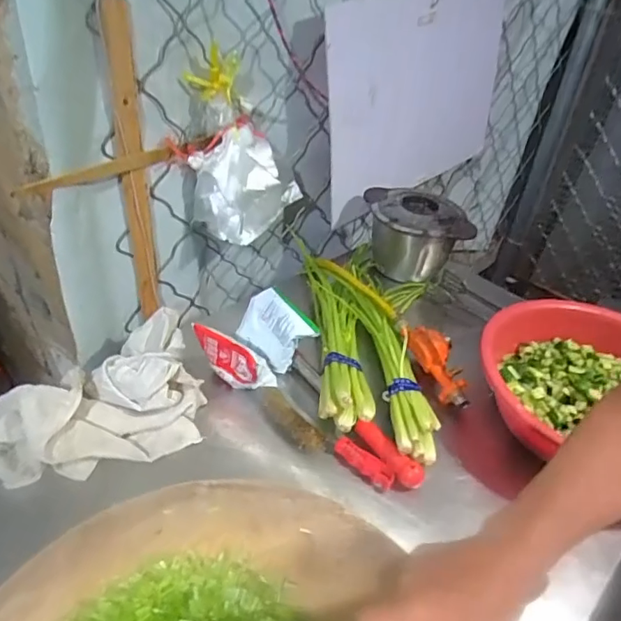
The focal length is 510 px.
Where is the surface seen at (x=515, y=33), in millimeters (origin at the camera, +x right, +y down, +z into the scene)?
(459, -620, 1141)

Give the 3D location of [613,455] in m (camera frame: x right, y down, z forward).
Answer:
(0.219, 0.105, 0.369)

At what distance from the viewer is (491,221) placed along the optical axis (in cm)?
172.4

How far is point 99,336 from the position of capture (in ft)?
3.032

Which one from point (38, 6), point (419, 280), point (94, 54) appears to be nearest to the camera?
point (38, 6)

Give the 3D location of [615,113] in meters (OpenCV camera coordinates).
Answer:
(0.844, -0.545, 1.413)

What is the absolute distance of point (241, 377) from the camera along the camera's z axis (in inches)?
29.21

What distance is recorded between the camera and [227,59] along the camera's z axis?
857 mm

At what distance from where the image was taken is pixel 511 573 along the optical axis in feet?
1.233

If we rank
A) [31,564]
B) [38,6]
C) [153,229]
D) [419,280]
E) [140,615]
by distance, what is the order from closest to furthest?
1. [140,615]
2. [31,564]
3. [38,6]
4. [153,229]
5. [419,280]

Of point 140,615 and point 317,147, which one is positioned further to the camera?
point 317,147

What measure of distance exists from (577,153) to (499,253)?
0.406 meters

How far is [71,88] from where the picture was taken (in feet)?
2.268

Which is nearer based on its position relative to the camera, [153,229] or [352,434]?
[352,434]

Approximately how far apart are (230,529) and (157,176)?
0.595 meters

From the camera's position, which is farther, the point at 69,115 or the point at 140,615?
the point at 69,115

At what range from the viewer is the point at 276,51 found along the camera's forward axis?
0.894m

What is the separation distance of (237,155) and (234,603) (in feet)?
2.283

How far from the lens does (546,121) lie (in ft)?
4.774

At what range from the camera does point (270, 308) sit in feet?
2.580

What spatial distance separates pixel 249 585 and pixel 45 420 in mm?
322

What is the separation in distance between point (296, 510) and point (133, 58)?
2.207 ft

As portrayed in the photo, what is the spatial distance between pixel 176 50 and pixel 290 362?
1.724ft
